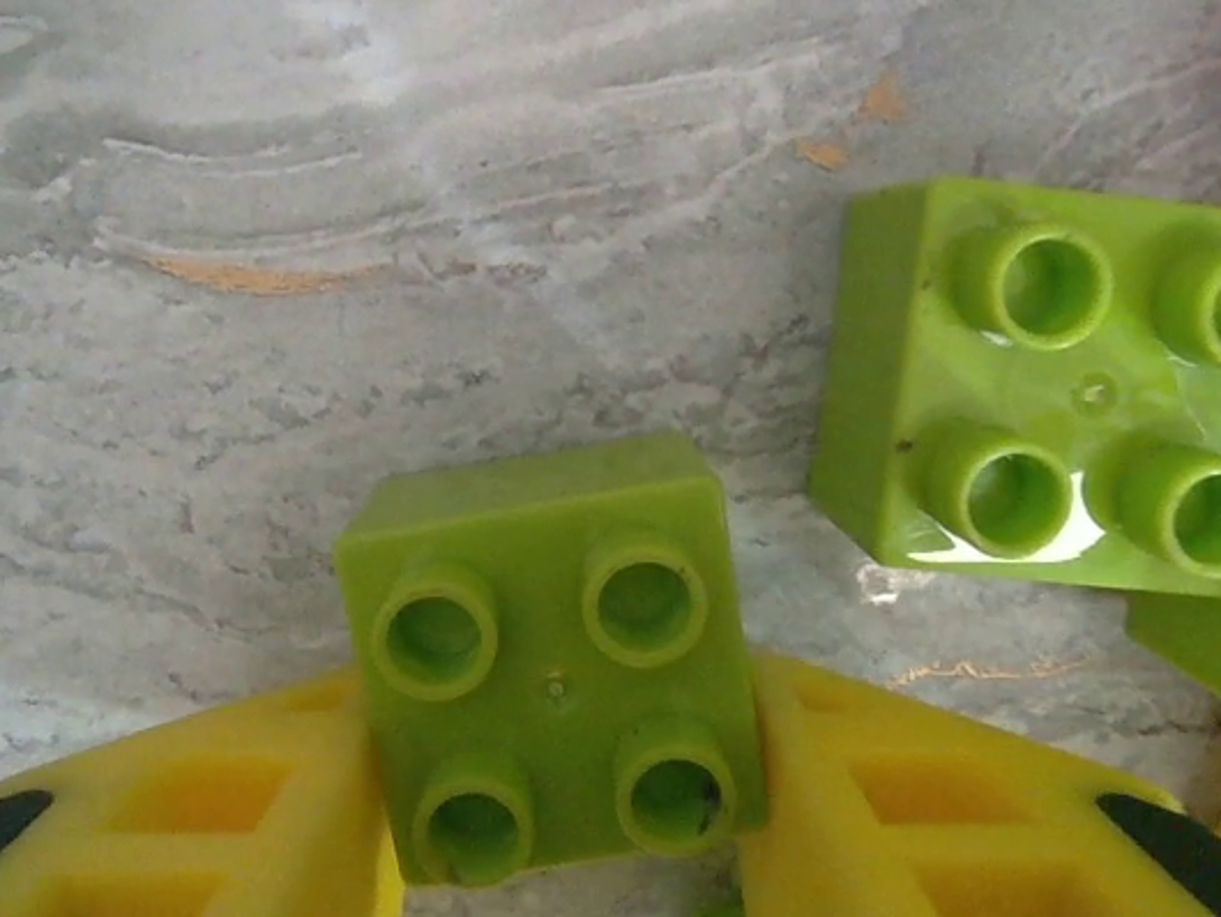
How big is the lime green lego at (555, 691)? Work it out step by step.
Actual size ~ 3.4 cm
Edges: (518, 459), (582, 857)
Apparent size = sqrt((582 - 518)**2 + (857 - 459)**2) = 403 px
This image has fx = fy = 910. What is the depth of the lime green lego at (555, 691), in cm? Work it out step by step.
Depth = focal length * actual size / apparent size = 910 * 3.4 / 403 = 7.7 cm
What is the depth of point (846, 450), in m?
0.082
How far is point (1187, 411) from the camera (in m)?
0.070
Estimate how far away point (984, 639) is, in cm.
9.4
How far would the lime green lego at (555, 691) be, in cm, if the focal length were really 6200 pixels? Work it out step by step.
Depth = focal length * actual size / apparent size = 6200 * 3.4 / 403 = 52.3 cm
